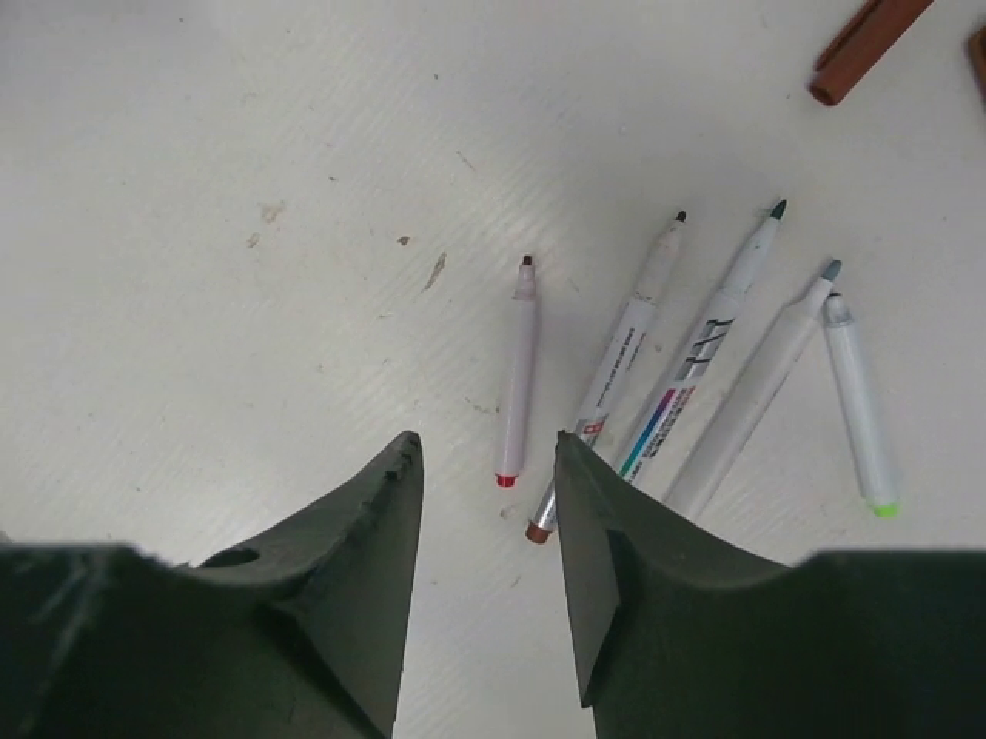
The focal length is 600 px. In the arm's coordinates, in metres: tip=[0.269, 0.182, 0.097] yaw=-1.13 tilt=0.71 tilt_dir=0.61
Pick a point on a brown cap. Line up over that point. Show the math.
Brown cap: at (882, 22)
Going straight down, the gripper lands at: (521, 384)
Gap right in the image: about 0.109 m
Gap up in the image: about 0.117 m
Image right, in the arm's axes = (cos(yaw), sin(yaw)) = (cos(-1.13), sin(-1.13)) = (0.427, -0.904)
Image up, in the arm's axes = (-sin(yaw), cos(yaw)) = (0.904, 0.427)
Move = gap right * image right + gap up * image up = 0.109 * (0.427, -0.904) + 0.117 * (0.904, 0.427) = (0.152, -0.049) m
Goal = tip + move = (0.269, 0.182) + (0.152, -0.049) = (0.421, 0.133) m
Distance to move = sqrt(0.152^2 + (-0.049)^2) = 0.160 m
Already lined up (within 0.02 m)? 0.160 >= 0.02, so no
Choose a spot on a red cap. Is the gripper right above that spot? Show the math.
Red cap: at (539, 535)
Going straight down, the gripper lands at: (521, 384)
Gap right in the image: about 0.008 m
Gap up in the image: about -0.058 m
Image right, in the arm's axes = (cos(yaw), sin(yaw)) = (cos(-1.13), sin(-1.13)) = (0.427, -0.904)
Image up, in the arm's axes = (-sin(yaw), cos(yaw)) = (0.904, 0.427)
Move = gap right * image right + gap up * image up = 0.008 * (0.427, -0.904) + (-0.058) * (0.904, 0.427) = (-0.049, -0.032) m
Goal = tip + move = (0.269, 0.182) + (-0.049, -0.032) = (0.220, 0.150) m
Distance to move = sqrt((-0.049)^2 + (-0.032)^2) = 0.059 m
Lined up (within 0.02 m)? 0.059 >= 0.02, so no
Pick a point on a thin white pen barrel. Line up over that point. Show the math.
Thin white pen barrel: at (854, 381)
Going straight down, the gripper lands at: (521, 384)
Gap right in the image: about 0.115 m
Gap up in the image: about 0.005 m
Image right, in the arm's axes = (cos(yaw), sin(yaw)) = (cos(-1.13), sin(-1.13)) = (0.427, -0.904)
Image up, in the arm's axes = (-sin(yaw), cos(yaw)) = (0.904, 0.427)
Move = gap right * image right + gap up * image up = 0.115 * (0.427, -0.904) + 0.005 * (0.904, 0.427) = (0.054, -0.102) m
Goal = tip + move = (0.269, 0.182) + (0.054, -0.102) = (0.323, 0.080) m
Distance to move = sqrt(0.054^2 + (-0.102)^2) = 0.115 m
Already lined up (within 0.02 m)? 0.115 >= 0.02, so no
